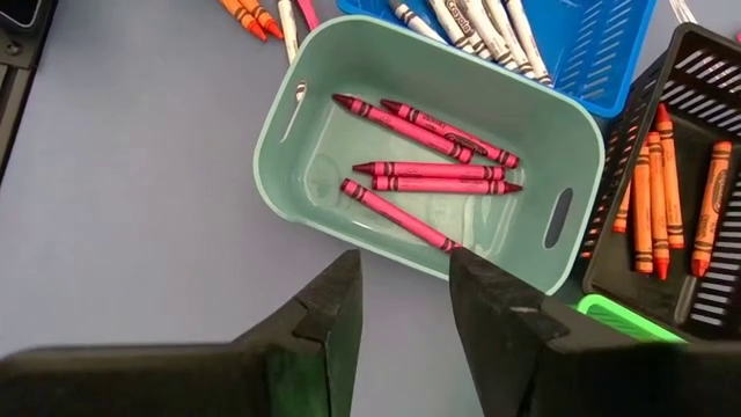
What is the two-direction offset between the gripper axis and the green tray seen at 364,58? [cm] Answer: Left 1.5cm, then up 6.0cm.
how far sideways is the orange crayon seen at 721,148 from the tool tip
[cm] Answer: Right 21.1cm.
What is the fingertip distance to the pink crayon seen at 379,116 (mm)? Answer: About 137mm.
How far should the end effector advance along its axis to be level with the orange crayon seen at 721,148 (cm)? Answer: About 14.0cm.
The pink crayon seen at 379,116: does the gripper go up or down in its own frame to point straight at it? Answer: Up.
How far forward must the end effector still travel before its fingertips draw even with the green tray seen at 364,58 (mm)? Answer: About 123mm.
